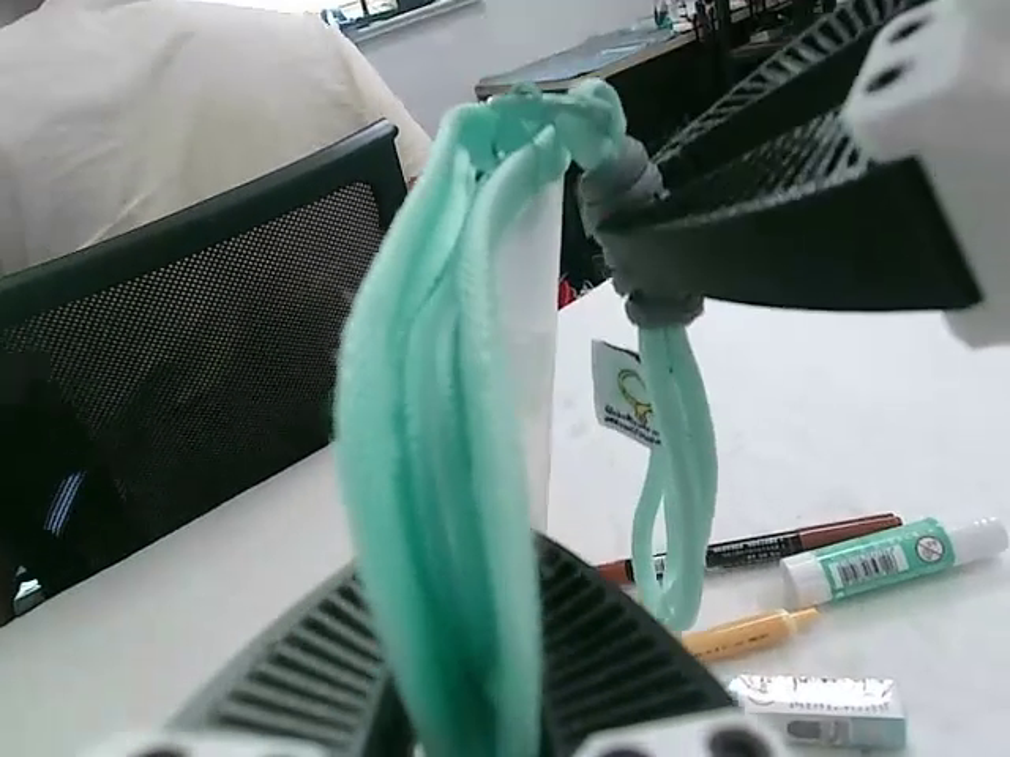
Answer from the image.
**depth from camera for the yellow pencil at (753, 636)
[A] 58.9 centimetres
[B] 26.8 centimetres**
[B] 26.8 centimetres

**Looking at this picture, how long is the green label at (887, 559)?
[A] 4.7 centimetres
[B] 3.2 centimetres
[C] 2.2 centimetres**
[A] 4.7 centimetres

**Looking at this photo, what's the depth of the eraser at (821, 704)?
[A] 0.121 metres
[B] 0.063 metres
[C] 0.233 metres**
[C] 0.233 metres

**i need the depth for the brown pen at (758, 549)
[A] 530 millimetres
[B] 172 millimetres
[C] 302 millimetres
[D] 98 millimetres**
[C] 302 millimetres

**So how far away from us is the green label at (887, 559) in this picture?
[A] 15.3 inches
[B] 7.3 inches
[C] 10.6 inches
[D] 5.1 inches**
[C] 10.6 inches

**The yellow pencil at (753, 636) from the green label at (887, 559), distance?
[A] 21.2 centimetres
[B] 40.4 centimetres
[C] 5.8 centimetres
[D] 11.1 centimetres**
[C] 5.8 centimetres

